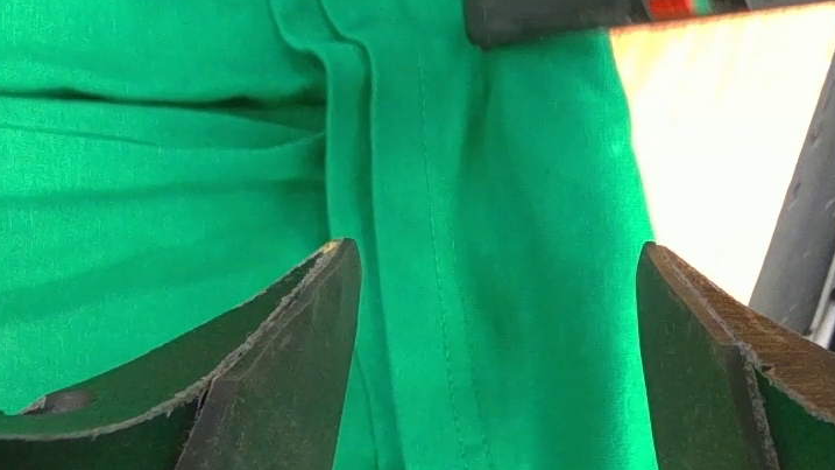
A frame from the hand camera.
the green cloth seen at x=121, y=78 left-right relation to gripper	Left
fingertips to the green cloth along approach axis	50 mm
